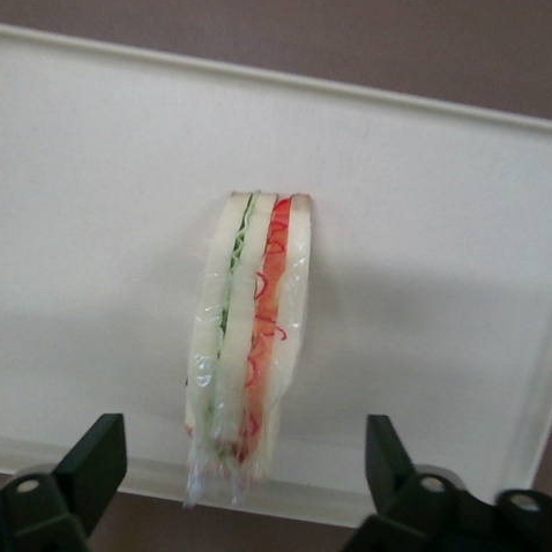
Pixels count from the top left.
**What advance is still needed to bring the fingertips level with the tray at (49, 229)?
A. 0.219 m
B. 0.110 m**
B

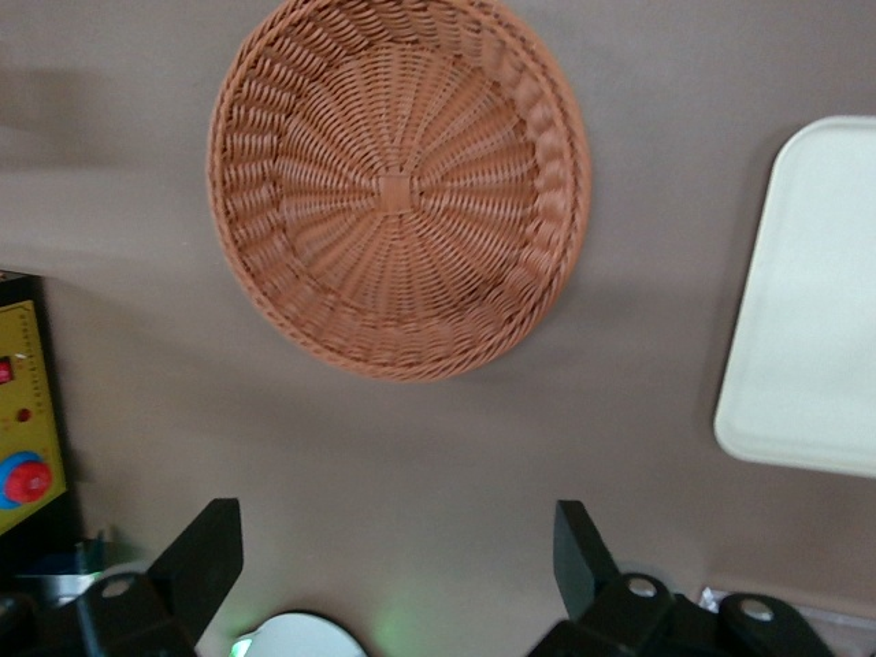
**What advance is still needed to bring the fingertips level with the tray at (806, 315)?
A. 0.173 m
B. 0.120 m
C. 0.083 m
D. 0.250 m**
D

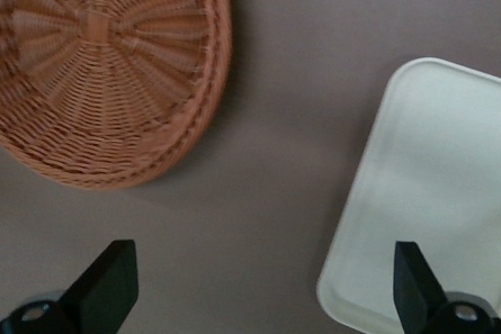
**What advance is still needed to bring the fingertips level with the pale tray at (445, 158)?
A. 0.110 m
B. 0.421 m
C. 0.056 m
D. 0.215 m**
D

